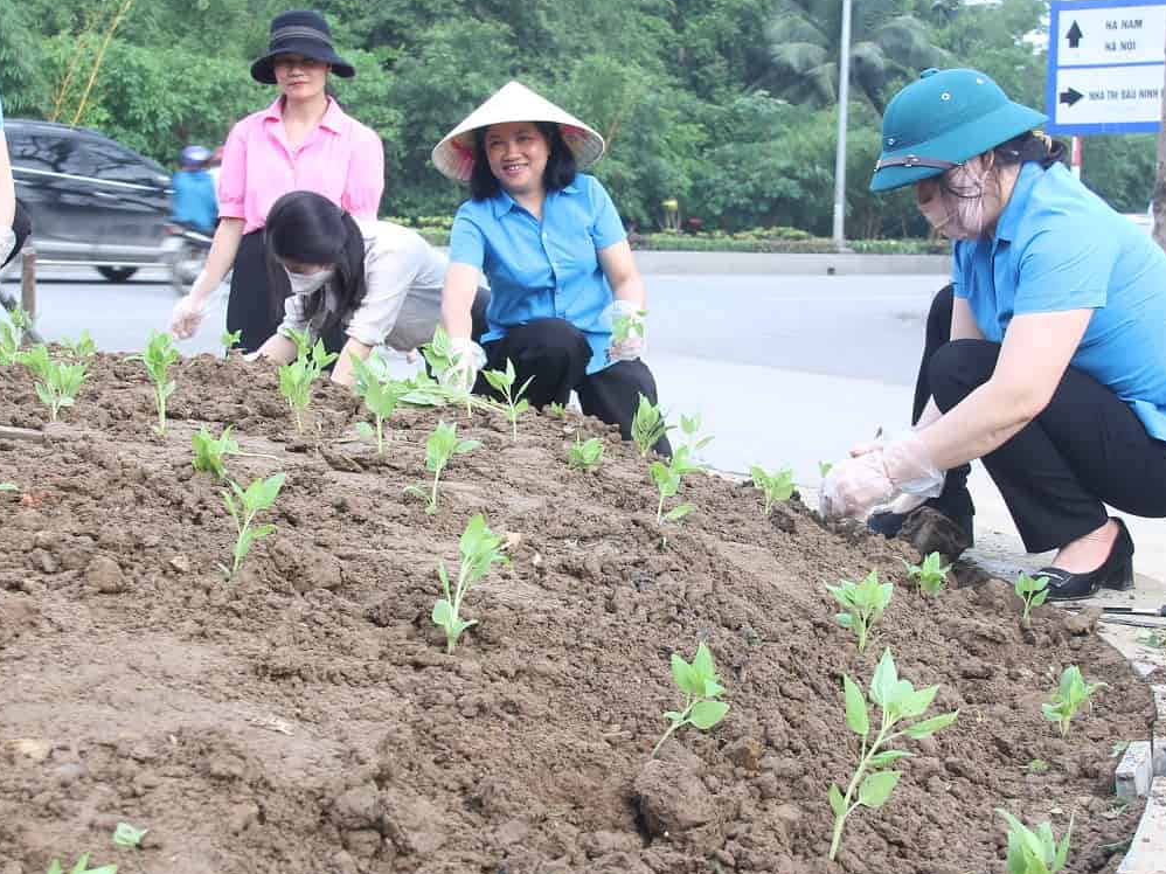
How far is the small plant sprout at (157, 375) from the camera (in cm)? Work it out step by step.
Edges: (134, 353), (166, 435)
True size ≈ 19.4 cm
Size in pixels = √((166 - 134)² + (435 - 353)²) = 88 px
Focal length ≈ 1630 px
Distance = focal length · true size / size in pixels = 1630 · 19.4 / 88 = 359.3 cm
